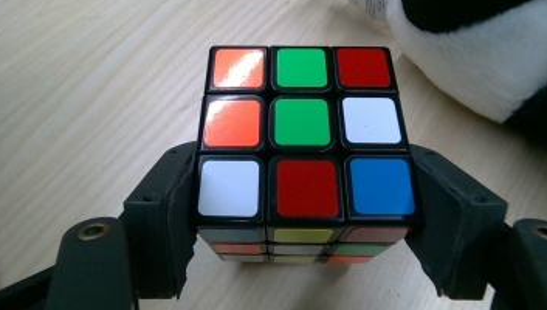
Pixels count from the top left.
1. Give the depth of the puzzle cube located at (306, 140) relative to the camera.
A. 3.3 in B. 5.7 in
A
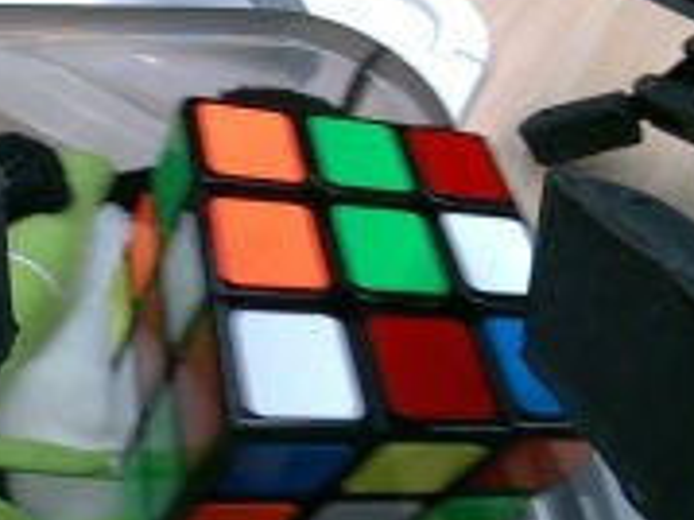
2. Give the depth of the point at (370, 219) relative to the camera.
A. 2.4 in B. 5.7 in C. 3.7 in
B
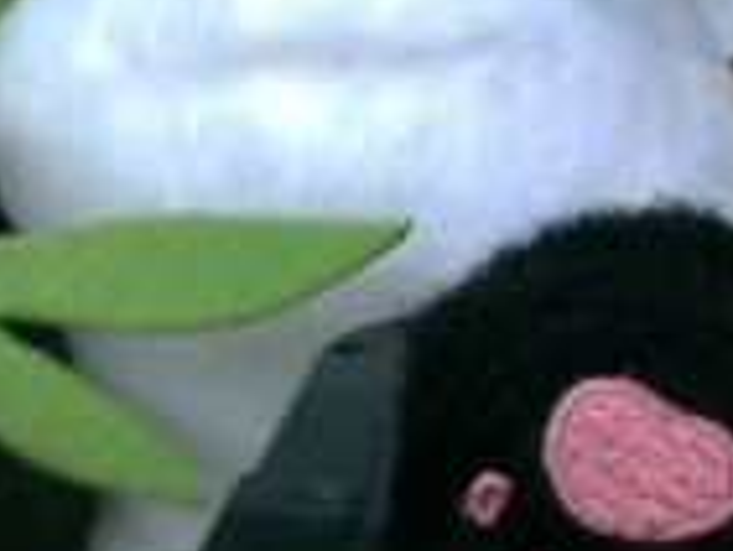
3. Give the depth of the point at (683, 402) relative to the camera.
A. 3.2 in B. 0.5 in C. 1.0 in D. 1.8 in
A
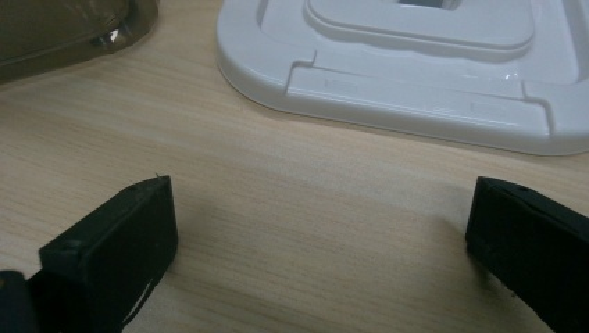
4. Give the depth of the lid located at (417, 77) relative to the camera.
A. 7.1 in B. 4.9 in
B
